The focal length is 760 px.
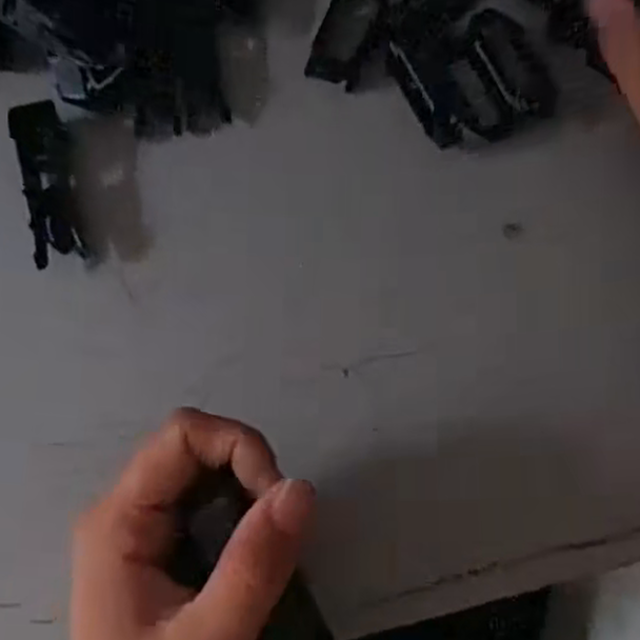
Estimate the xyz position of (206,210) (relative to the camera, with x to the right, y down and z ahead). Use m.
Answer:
(-0.047, -0.045, 0.315)

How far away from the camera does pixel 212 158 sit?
316 mm

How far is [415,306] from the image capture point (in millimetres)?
307

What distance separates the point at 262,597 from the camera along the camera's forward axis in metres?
0.208

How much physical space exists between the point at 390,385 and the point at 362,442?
0.025 metres

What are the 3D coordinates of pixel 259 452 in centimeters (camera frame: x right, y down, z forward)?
(-1.8, 4.0, 23.2)

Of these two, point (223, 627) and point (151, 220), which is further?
point (151, 220)

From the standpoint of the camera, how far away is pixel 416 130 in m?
0.318

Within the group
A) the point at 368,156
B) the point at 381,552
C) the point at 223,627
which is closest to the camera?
the point at 223,627

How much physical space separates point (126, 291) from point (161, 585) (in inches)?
5.22

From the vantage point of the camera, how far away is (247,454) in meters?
0.229

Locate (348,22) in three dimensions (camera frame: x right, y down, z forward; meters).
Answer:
(0.012, -0.125, 0.323)

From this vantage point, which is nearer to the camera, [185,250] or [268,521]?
[268,521]

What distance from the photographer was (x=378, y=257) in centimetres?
31.1

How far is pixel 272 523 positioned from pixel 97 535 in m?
0.052

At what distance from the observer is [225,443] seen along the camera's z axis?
228 millimetres

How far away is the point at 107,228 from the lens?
0.307m

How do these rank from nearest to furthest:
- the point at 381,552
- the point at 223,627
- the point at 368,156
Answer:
the point at 223,627 → the point at 381,552 → the point at 368,156

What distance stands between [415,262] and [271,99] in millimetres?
91

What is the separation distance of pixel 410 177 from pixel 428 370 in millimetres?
80

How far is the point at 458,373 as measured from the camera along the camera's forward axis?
0.302 m

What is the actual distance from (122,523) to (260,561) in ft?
0.137
